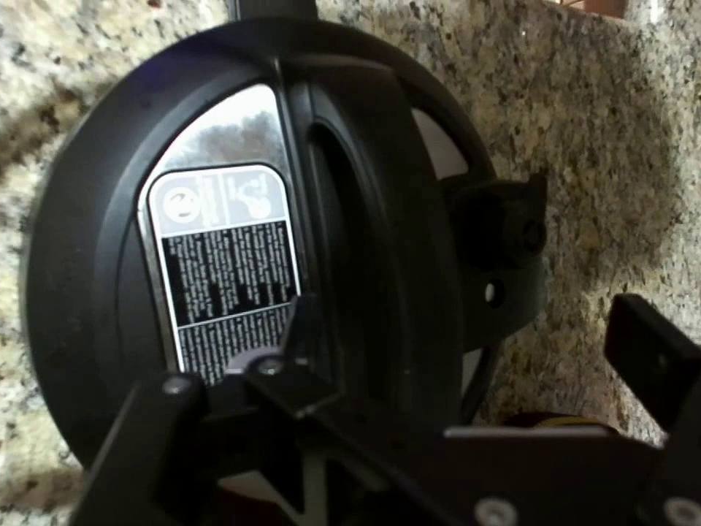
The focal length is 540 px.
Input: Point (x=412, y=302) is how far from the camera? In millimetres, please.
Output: Somewhere near 178mm.
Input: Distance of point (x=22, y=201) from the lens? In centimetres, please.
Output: I'd estimate 20cm.
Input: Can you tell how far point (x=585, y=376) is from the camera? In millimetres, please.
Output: Approximately 384mm.
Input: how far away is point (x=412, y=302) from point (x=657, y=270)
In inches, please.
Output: I get 13in.
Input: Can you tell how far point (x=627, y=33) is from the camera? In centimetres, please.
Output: Its depth is about 39cm.
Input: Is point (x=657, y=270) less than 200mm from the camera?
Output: no
